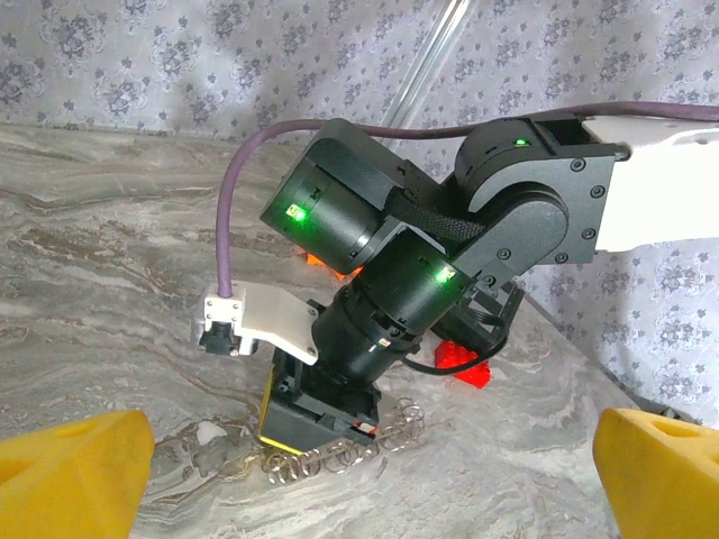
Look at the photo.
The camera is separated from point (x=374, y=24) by 74.9 cm.
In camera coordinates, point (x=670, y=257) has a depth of 67.9 cm.
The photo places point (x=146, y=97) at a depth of 58.5 cm.
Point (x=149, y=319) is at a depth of 38.0 cm.
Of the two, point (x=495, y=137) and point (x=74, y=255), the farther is point (x=74, y=255).
